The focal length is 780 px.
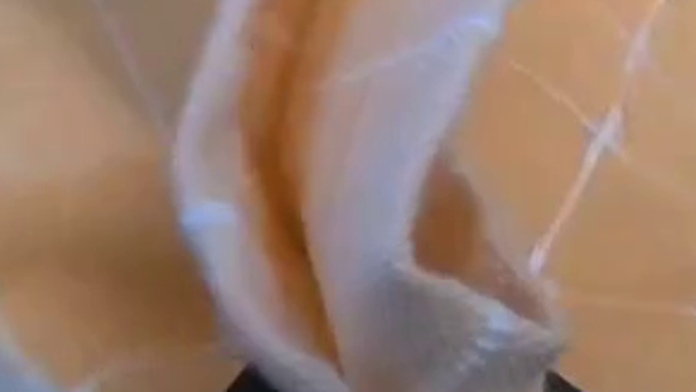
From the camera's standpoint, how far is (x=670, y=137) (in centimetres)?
25.9

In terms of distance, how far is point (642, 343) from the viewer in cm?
25.7

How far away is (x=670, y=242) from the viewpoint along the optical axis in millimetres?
260

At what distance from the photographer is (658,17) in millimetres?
259

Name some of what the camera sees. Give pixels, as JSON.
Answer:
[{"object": "cloth", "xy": [412, 199]}]

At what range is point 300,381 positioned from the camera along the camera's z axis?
0.239ft

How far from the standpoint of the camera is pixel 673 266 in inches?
10.28
